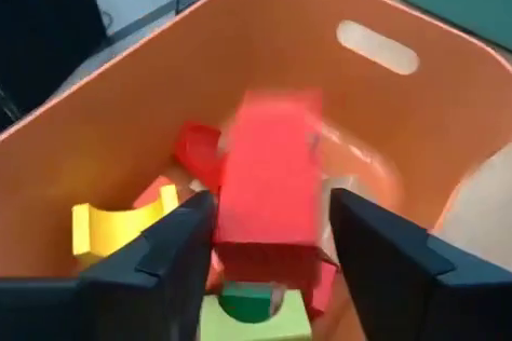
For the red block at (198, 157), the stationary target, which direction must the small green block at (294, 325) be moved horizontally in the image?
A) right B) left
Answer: B) left
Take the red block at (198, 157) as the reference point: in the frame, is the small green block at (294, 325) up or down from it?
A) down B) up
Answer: A) down
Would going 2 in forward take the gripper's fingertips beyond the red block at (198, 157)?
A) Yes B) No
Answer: B) No
